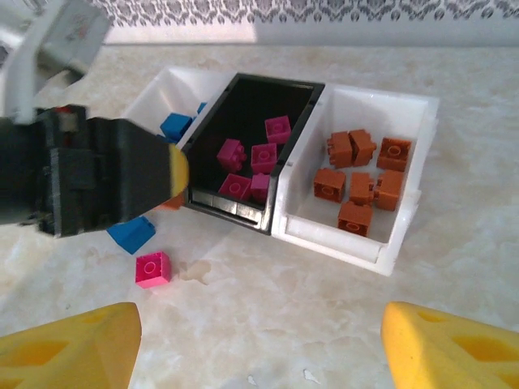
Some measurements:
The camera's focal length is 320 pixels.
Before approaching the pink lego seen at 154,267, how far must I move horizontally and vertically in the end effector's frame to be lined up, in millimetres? It's 115mm left and 147mm down.
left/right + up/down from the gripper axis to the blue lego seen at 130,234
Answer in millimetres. Move 150mm left and 128mm down.
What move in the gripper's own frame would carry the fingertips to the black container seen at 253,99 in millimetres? Shift 7mm left, 6mm up and 371mm forward.
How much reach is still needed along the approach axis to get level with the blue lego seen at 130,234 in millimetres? Around 248mm forward.
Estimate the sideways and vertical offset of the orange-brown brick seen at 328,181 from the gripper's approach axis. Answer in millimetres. It's 75mm right and 62mm down.
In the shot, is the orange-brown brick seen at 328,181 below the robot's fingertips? No.
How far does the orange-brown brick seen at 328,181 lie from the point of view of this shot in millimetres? Looks like 346mm.
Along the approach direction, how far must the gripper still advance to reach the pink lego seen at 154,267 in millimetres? 212mm ahead.
